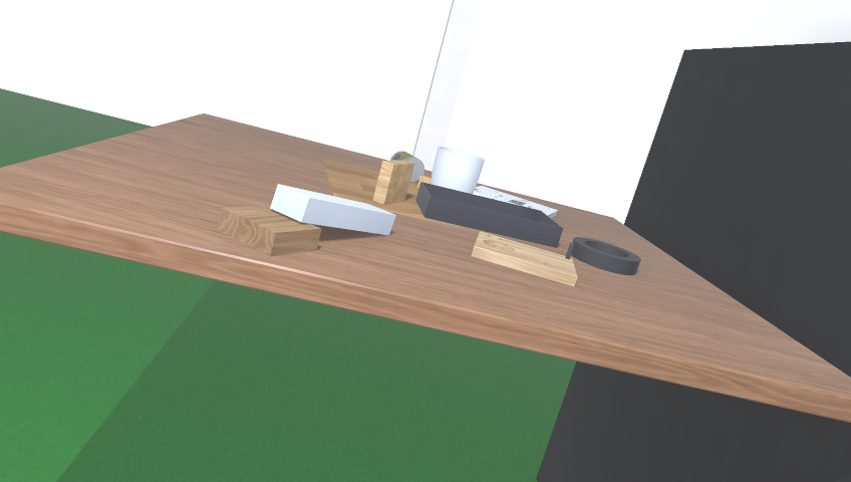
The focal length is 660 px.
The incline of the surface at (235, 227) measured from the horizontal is 90°.
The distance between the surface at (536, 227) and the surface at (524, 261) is 21.3 cm.
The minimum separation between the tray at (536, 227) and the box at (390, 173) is 2.3 cm.
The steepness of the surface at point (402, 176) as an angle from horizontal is 90°.
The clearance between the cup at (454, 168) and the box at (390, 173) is 7.6 cm.
